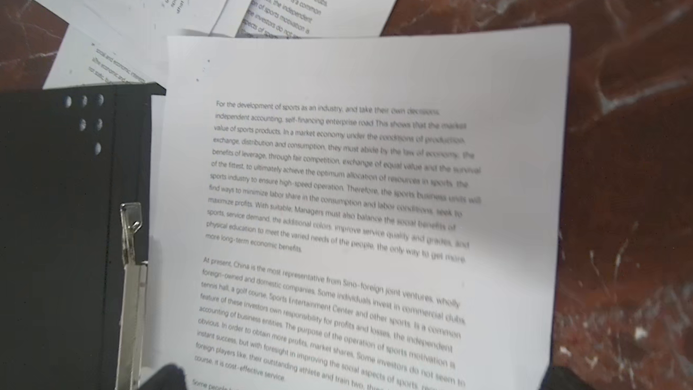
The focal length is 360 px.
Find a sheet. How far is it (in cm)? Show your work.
Location: (353, 252)
Edges: (151, 259), (555, 259)
Size in the image = 555 - 151 = 404 px
Real size: about 21.8 cm
Distance = focal length * real size / size in the image = 360 * 21.8 / 404 = 19.4 cm
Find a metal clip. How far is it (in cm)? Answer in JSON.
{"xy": [136, 270], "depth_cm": 20.9}
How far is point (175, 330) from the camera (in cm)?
20.8
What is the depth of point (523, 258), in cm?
15.9
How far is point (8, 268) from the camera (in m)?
0.25
